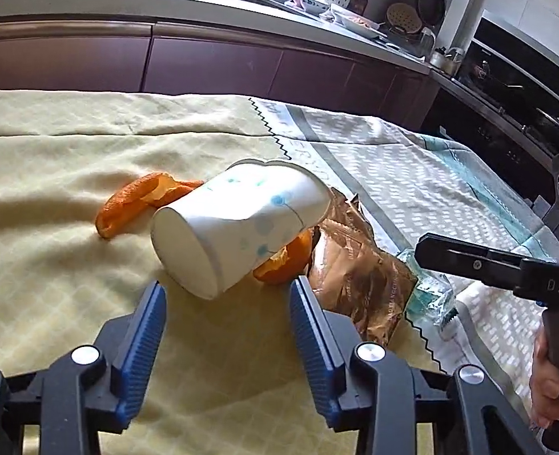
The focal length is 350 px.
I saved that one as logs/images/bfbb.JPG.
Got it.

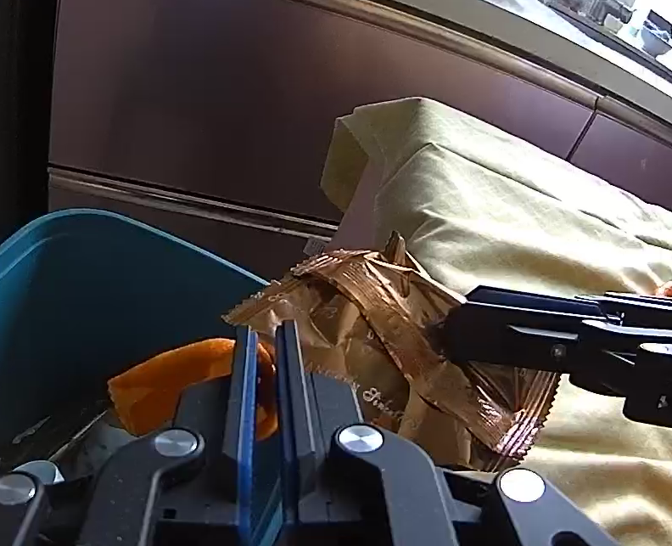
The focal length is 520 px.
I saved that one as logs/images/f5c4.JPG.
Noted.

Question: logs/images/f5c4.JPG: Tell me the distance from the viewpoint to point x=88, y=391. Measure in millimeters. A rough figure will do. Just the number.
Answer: 348

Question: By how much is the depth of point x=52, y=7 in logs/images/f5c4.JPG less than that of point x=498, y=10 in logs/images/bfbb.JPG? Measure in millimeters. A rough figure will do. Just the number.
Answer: 973

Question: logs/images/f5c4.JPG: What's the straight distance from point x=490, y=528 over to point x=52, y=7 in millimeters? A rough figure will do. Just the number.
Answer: 650

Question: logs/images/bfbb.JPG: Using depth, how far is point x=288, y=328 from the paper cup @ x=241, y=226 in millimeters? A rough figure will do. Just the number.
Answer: 70

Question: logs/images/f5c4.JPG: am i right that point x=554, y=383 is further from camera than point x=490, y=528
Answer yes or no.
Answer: Yes

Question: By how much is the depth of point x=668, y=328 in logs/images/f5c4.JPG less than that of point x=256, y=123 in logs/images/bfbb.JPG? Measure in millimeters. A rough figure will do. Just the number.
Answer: 197

